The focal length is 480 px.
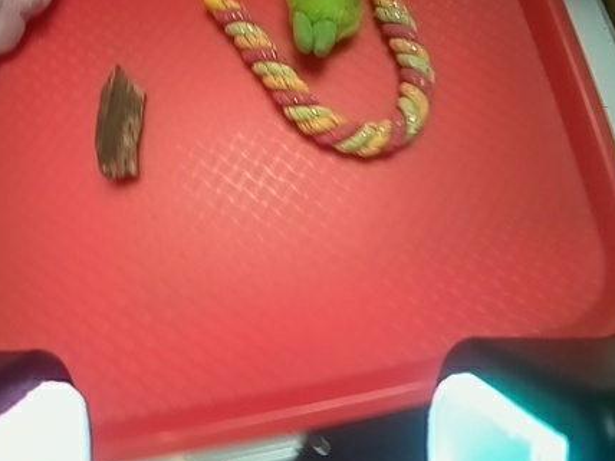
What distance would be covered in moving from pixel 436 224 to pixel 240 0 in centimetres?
17.3

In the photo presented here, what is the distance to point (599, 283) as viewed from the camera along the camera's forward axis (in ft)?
0.90

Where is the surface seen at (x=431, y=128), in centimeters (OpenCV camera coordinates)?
(7.1, -5.8, 27.6)

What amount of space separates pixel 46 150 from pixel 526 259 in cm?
27.6

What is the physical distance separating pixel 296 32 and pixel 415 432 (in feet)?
0.70

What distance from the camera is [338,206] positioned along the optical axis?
0.27 m

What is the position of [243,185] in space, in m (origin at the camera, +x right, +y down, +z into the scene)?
(-0.035, -0.025, 0.261)

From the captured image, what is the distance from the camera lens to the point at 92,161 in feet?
0.84

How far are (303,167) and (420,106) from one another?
0.07m

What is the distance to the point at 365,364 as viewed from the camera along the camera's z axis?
0.26 metres

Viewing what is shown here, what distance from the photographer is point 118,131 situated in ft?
0.79

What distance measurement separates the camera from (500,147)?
0.28m

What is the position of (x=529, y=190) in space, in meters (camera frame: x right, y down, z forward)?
(0.124, -0.022, 0.278)

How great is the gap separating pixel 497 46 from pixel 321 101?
11.2cm

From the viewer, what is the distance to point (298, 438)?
24.5cm

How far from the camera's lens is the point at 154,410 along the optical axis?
24.1 cm

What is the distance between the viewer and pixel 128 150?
0.800 feet

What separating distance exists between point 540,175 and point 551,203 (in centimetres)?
1.6
